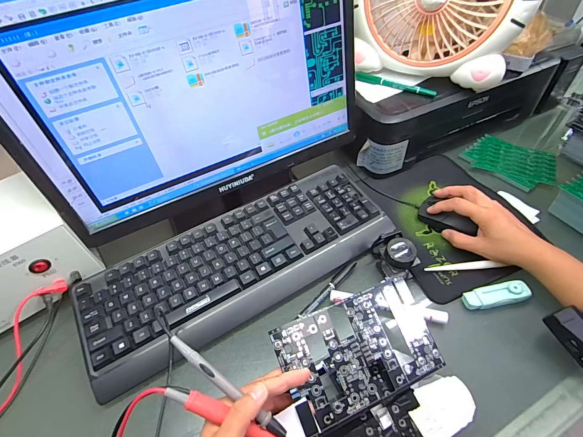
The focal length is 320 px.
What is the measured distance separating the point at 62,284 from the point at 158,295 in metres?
0.132

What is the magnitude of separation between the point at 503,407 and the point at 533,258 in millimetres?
177

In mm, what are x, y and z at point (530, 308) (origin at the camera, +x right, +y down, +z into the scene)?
(293, 111, 396)

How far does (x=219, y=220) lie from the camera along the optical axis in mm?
481

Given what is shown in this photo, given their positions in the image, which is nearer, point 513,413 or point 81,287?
point 513,413

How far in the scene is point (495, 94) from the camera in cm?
55.7

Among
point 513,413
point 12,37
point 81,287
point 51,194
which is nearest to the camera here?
point 12,37

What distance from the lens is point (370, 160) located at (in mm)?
556

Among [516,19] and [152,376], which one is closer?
[152,376]

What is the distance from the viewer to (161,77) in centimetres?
36.8

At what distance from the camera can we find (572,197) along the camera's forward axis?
45.5 cm

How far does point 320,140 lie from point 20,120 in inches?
14.87

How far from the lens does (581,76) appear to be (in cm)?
65.3

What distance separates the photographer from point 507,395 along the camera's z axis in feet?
1.141

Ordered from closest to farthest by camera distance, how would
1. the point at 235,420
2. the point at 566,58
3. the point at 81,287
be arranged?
1. the point at 235,420
2. the point at 81,287
3. the point at 566,58

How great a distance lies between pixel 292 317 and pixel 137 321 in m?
0.192

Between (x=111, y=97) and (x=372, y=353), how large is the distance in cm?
39.5

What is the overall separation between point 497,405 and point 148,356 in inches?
15.40

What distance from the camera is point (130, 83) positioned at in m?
0.357

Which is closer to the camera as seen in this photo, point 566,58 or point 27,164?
point 27,164

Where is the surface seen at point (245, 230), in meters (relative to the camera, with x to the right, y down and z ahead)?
(-0.066, 0.017, 0.469)

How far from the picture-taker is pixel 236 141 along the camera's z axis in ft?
1.486

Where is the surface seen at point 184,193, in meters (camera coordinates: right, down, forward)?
(-0.154, -0.035, 0.463)
